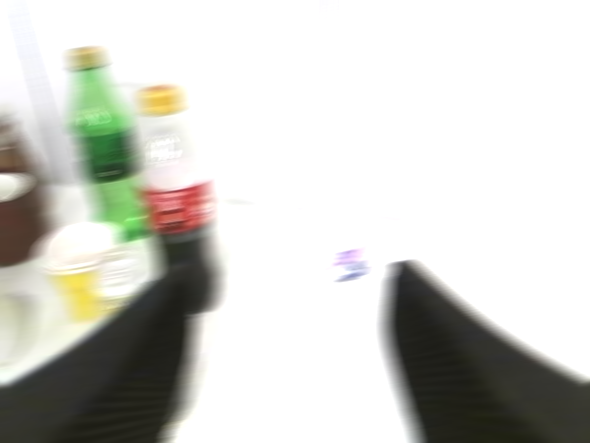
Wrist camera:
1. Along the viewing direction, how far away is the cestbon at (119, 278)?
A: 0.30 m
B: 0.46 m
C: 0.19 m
A
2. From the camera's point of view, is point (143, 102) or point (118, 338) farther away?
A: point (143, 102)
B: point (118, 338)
A
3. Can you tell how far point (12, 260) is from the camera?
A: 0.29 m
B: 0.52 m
B
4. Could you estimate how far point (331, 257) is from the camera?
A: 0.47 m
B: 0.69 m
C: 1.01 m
A
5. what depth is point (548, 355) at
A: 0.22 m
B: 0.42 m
B
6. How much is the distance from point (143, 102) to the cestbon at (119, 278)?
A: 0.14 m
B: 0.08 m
A
